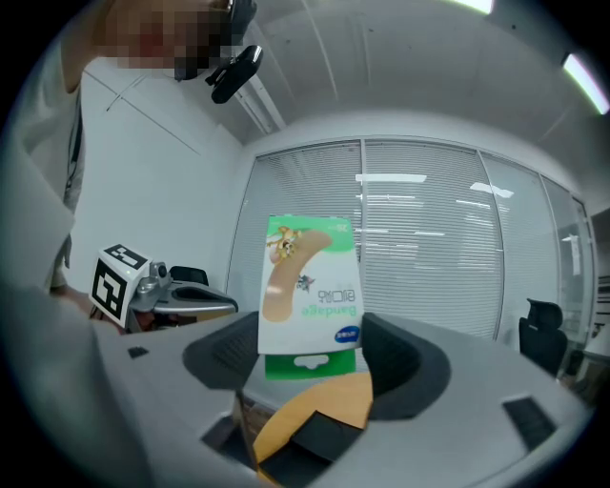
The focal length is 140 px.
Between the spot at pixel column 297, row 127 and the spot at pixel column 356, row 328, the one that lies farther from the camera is the spot at pixel column 297, row 127.
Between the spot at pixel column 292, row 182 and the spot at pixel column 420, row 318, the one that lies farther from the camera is the spot at pixel column 292, row 182.
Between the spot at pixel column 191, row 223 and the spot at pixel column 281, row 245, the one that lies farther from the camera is the spot at pixel column 191, row 223.
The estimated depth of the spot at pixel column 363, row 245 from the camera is 85.5 cm.
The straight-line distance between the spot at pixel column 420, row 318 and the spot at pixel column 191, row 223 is 176.9 cm.
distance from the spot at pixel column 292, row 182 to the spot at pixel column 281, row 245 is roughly 113.0 cm
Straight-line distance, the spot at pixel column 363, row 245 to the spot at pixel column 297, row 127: 131.8 cm.
